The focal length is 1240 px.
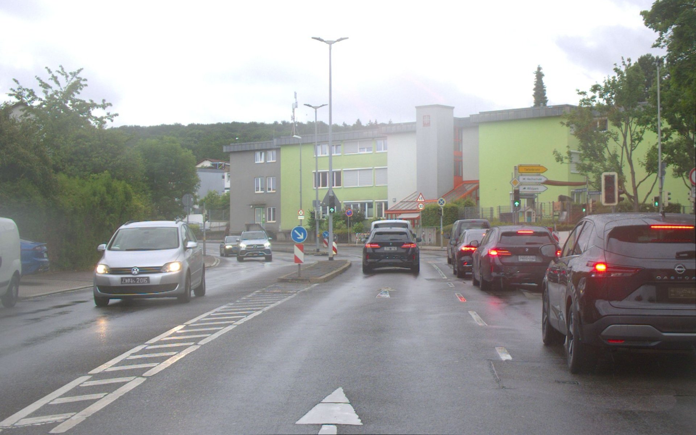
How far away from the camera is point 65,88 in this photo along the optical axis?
2928 inches

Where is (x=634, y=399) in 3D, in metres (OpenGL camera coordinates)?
(2.62, -1.68, -11.27)

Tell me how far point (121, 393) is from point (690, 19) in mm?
25838

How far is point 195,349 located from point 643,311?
16.7ft

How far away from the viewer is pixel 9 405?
32.2 ft

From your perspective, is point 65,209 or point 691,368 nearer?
point 691,368

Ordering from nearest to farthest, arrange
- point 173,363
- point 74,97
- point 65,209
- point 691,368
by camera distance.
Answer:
point 691,368 < point 173,363 < point 65,209 < point 74,97

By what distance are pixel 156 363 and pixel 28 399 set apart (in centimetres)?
243

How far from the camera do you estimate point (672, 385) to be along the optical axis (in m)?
11.3

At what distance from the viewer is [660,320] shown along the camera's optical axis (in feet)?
37.2

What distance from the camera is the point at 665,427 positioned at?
919 centimetres

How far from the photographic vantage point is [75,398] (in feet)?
33.6

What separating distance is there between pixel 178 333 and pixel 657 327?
7.00m

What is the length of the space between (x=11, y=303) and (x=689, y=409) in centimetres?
1698

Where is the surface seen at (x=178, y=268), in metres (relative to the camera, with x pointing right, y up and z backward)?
(-3.11, -1.03, -23.16)

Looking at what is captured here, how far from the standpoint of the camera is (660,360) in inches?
449

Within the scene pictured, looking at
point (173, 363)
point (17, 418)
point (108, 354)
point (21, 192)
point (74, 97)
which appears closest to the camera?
point (17, 418)

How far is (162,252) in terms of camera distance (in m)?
23.4

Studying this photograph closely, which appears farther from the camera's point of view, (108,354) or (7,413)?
(108,354)

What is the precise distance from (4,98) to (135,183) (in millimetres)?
14015

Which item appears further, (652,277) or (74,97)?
(74,97)

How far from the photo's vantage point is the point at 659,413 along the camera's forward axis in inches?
397

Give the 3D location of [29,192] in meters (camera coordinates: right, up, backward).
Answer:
(-8.97, 0.58, -35.21)
